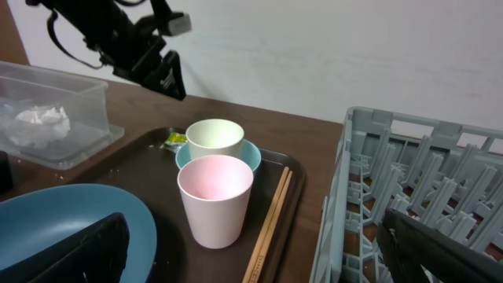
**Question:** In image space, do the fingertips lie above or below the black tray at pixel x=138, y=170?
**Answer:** In the photo, the fingertips are below the black tray at pixel x=138, y=170.

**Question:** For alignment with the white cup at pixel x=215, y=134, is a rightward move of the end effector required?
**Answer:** No.

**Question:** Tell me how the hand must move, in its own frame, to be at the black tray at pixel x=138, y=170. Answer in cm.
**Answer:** The gripper should go 17.5 cm to the left, 13.7 cm down and 27.0 cm forward.

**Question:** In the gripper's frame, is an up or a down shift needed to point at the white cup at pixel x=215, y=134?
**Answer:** In the end effector's frame, the vertical direction toward the white cup at pixel x=215, y=134 is down.

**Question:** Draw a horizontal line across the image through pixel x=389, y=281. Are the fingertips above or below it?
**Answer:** In the image, the fingertips are above pixel x=389, y=281.

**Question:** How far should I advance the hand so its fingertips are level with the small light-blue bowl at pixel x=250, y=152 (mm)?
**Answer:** That'd be 266 mm.

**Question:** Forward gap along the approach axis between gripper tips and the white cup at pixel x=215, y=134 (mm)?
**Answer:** 257 mm more.

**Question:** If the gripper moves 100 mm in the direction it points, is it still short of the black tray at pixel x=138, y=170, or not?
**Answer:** Yes.

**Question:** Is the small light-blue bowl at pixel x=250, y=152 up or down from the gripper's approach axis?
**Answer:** Move the gripper down.

